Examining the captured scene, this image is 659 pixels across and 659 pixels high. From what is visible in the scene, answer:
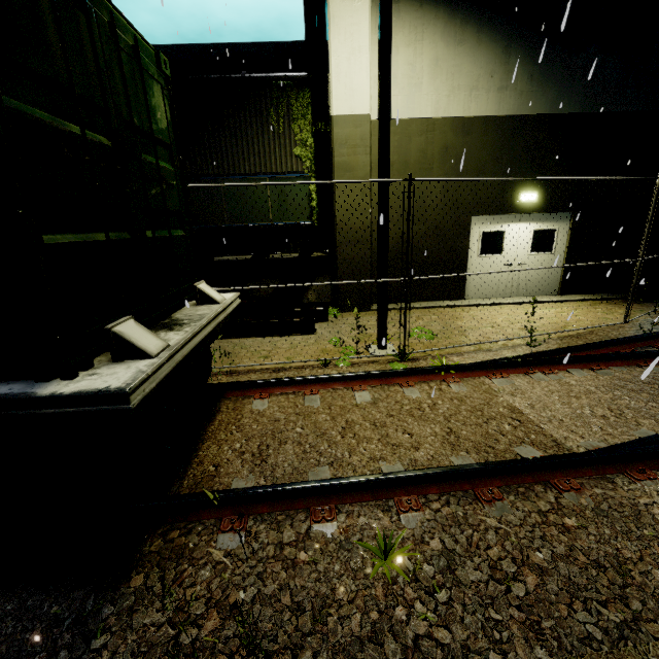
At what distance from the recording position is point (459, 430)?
377 cm

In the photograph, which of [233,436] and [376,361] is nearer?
[233,436]

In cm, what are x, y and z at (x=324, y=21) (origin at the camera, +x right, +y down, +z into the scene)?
(-22, -1472, 1573)

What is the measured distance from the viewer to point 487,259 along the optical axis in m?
10.0

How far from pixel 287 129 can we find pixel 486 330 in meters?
8.32

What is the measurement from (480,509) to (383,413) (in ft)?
5.31

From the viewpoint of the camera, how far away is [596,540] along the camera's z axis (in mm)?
2479

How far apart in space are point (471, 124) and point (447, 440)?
8.83 metres

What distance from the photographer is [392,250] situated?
31.9 feet

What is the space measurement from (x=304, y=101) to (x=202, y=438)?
1020 centimetres

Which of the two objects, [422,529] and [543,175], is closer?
[422,529]

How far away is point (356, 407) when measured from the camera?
437 cm

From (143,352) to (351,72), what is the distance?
869cm

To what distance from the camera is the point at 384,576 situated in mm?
2299

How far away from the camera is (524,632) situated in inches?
78.7

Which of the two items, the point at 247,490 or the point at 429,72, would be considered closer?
the point at 247,490

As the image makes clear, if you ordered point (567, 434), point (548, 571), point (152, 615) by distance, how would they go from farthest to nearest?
point (567, 434)
point (548, 571)
point (152, 615)

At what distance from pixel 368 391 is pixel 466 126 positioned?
8204mm

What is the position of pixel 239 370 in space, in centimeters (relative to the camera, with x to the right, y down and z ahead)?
(-162, 73, 592)

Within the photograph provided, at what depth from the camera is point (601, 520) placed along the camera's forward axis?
2.62m

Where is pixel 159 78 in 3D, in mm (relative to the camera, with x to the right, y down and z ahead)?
(-1820, -2678, 3520)

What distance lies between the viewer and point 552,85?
862cm

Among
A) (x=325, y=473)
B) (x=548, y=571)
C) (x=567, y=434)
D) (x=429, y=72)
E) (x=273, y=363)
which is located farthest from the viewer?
(x=429, y=72)
